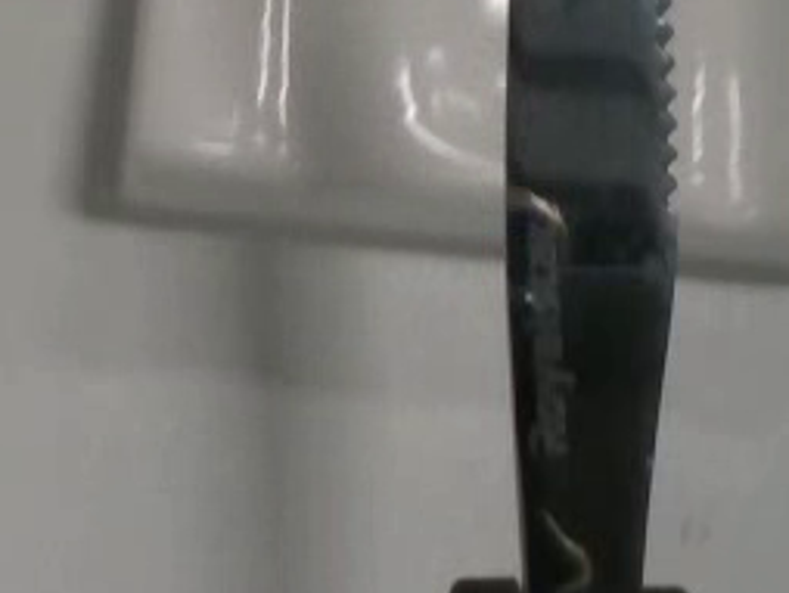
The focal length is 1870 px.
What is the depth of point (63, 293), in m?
0.245
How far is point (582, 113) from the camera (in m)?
0.168
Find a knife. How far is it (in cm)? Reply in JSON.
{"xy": [588, 4], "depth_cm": 16.6}
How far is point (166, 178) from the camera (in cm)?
23.6
